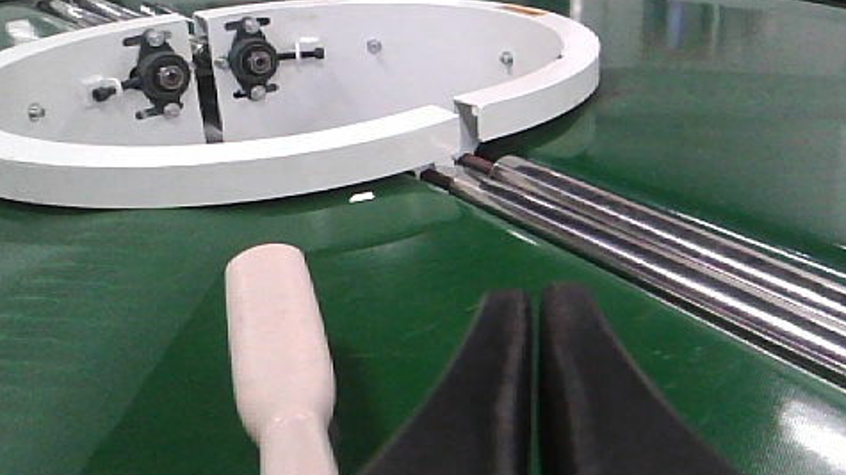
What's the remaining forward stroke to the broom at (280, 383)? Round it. About 19 cm along the axis.
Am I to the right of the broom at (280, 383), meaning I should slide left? yes
